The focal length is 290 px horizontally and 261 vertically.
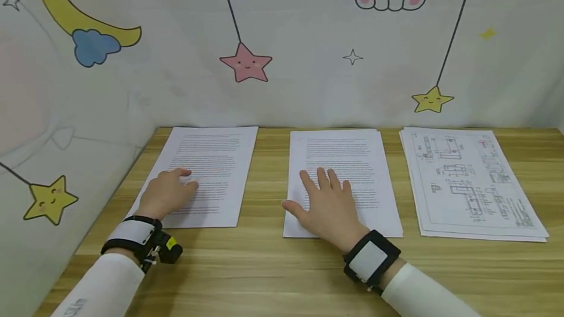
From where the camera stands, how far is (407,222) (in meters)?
0.528

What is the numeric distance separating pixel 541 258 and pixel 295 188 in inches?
17.57

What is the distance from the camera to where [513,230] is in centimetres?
48.7

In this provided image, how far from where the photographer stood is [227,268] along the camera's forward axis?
510 mm

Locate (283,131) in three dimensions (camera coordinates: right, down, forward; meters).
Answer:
(0.005, -0.077, 0.743)

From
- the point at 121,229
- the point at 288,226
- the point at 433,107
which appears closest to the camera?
the point at 121,229

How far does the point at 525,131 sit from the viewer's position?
66.0 centimetres

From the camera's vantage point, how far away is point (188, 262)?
0.528 meters

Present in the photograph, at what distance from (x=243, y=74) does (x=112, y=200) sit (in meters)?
0.385

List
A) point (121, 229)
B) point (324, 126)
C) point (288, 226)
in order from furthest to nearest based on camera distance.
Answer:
point (324, 126) > point (288, 226) > point (121, 229)

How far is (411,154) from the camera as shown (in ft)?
2.078

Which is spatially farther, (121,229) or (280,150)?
(280,150)

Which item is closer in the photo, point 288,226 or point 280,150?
point 288,226

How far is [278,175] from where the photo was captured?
639mm

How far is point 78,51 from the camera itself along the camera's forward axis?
0.576m

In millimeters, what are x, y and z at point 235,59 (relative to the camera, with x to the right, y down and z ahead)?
(-94, -223, 595)

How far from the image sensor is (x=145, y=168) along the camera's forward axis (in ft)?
2.277

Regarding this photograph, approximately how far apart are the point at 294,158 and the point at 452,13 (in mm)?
435

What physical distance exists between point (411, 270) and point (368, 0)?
476 mm

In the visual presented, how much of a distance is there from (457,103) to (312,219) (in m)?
0.451

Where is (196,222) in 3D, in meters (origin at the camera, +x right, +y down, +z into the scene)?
(-0.155, 0.131, 0.581)

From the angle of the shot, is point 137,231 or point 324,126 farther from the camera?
point 324,126

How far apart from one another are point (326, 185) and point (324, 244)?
114 millimetres
